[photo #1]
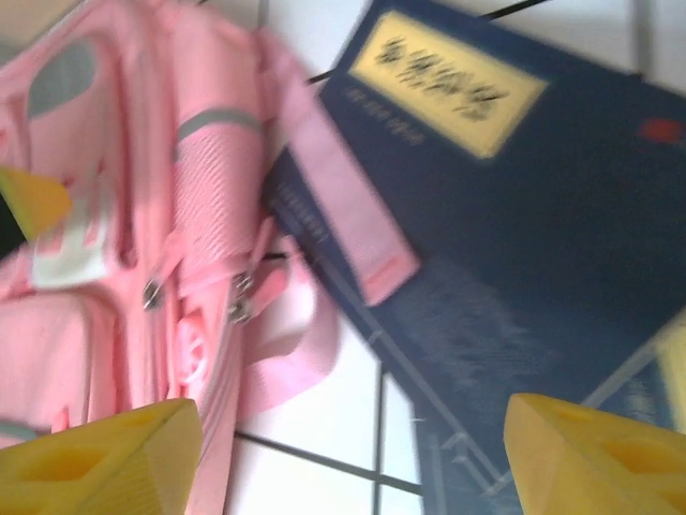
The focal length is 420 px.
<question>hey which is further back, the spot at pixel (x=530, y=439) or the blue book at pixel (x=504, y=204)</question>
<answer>the blue book at pixel (x=504, y=204)</answer>
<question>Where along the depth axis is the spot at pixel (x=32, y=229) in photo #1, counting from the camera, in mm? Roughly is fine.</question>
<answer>~179 mm</answer>
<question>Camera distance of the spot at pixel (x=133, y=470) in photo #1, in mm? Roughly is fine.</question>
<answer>~67 mm</answer>
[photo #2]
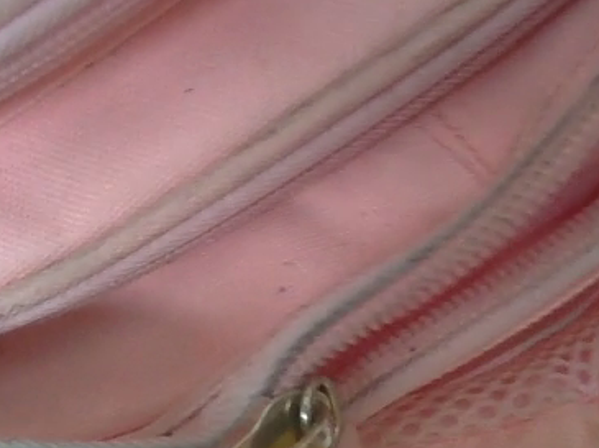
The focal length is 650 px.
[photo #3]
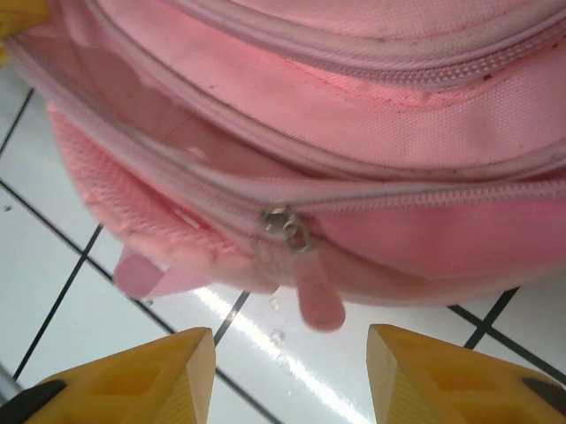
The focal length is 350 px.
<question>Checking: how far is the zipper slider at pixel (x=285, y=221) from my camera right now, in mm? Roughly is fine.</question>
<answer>~98 mm</answer>
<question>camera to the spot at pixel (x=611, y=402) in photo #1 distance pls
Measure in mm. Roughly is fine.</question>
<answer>~128 mm</answer>
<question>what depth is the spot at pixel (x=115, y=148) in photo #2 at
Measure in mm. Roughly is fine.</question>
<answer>~106 mm</answer>
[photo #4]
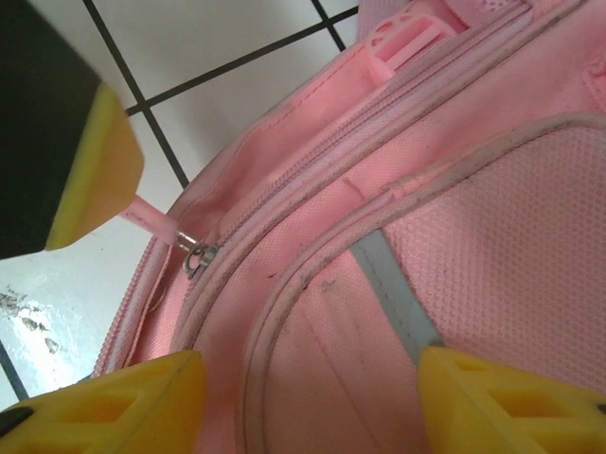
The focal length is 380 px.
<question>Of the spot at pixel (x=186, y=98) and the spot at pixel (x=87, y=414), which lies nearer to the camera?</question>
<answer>the spot at pixel (x=87, y=414)</answer>
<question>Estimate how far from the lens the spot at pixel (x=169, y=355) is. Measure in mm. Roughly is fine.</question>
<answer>~86 mm</answer>
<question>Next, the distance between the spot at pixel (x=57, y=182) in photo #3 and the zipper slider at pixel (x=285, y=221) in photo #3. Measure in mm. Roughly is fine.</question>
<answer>~192 mm</answer>
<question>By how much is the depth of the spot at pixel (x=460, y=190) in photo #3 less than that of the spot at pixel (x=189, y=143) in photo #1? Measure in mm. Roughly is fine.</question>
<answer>123 mm</answer>
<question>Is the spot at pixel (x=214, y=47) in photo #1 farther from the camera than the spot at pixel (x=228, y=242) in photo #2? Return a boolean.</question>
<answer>true</answer>
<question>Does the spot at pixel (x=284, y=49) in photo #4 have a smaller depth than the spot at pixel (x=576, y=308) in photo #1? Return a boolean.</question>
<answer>false</answer>
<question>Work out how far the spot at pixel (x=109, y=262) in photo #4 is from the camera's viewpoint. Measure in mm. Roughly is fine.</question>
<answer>~164 mm</answer>
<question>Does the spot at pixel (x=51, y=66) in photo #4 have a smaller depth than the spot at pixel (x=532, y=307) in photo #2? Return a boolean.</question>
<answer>true</answer>
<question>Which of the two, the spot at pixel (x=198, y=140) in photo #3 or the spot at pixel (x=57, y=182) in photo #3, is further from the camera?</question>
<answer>the spot at pixel (x=57, y=182) in photo #3</answer>
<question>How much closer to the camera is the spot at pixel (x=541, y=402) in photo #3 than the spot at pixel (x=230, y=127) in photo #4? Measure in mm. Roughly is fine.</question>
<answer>121 mm</answer>
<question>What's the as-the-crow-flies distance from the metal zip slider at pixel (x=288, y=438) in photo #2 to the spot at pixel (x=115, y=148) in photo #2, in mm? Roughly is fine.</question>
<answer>~53 mm</answer>
